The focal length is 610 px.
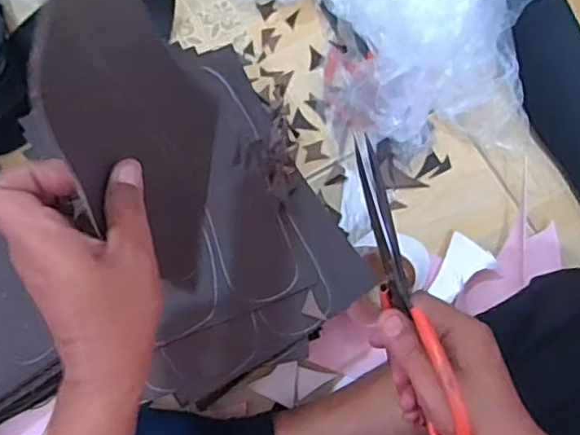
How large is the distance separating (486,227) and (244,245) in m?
0.274

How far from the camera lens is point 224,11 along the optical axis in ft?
2.412

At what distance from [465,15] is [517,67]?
9.0 cm

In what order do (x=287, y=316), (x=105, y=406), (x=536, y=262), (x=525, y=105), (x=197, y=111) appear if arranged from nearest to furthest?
(x=105, y=406) < (x=197, y=111) < (x=287, y=316) < (x=536, y=262) < (x=525, y=105)

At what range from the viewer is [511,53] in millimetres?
684

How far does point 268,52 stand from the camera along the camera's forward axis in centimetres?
72.4

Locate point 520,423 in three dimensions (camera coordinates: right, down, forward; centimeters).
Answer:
(14.4, 12.8, 37.2)

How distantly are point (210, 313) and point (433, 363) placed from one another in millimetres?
232

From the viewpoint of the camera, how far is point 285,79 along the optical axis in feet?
2.332

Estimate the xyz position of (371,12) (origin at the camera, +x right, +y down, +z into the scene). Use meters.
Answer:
(0.089, -0.222, 0.672)

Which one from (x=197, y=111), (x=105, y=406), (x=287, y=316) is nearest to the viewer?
(x=105, y=406)

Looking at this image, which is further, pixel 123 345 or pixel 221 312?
pixel 221 312

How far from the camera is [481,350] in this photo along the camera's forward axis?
0.382m

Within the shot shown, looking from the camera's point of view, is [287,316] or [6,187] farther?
[287,316]

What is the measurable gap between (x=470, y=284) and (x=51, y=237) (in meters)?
0.442

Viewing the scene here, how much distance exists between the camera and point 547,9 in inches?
27.31

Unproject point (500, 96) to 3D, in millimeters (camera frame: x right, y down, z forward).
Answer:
(234, -134, 682)

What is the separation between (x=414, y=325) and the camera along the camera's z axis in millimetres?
378

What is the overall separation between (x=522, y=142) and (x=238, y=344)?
15.46 inches

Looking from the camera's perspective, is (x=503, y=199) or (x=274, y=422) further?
(x=503, y=199)

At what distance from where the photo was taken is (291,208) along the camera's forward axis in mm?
563

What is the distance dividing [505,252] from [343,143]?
0.682ft

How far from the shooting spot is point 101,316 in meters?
0.324
